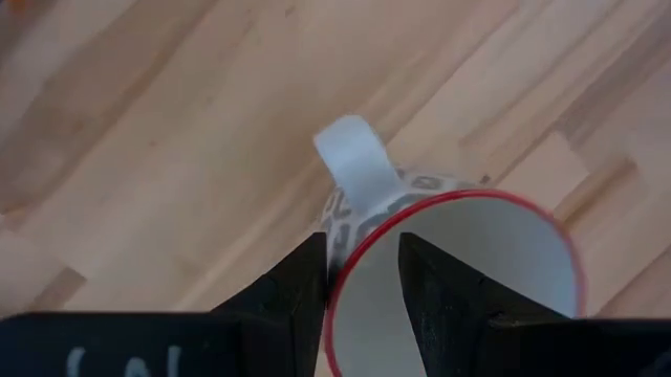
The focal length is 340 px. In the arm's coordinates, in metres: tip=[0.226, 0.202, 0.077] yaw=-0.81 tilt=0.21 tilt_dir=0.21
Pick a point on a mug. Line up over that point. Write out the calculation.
Mug: pixel (367, 219)
Where the gripper would land: (369, 251)
Offset right in the picture ≈ -0.001 m
Offset up in the picture ≈ 0.012 m
Picture right, in the arm's axes = (cos(yaw), sin(yaw)) = (cos(-0.81), sin(-0.81)) = (0.689, -0.724)
Picture up, in the arm's axes = (-sin(yaw), cos(yaw)) = (0.724, 0.689)
Move = offset right × picture right + offset up × picture up = -0.001 × (0.689, -0.724) + 0.012 × (0.724, 0.689) = (0.008, 0.009) m
Target = tip + move = (0.226, 0.202) + (0.008, 0.009) = (0.234, 0.211) m
Length of the move = √(0.008² + 0.009²) = 0.012 m
Lined up to begin with (within 0.02 m)? 0.012 < 0.02, so yes
